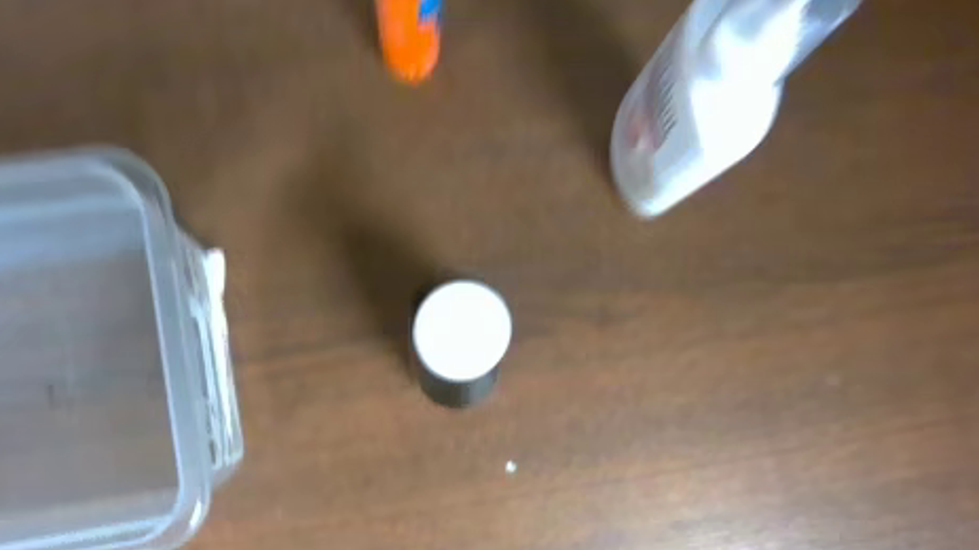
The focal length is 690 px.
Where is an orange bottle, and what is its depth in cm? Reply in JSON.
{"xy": [419, 13], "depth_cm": 27.0}
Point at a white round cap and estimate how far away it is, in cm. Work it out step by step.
Location: (462, 320)
Edge pixels: (462, 280), (462, 381)
Size in pixels = 381 − 280 = 101 px
Physical size ≈ 3.1 cm
Depth = focal length × physical size ÷ size in pixels = 690 × 3.1 ÷ 101 = 21.2 cm
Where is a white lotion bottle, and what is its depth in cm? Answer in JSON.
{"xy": [700, 102], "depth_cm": 23.2}
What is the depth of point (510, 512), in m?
0.323
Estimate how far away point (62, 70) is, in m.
0.320
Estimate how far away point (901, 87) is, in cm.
33.5
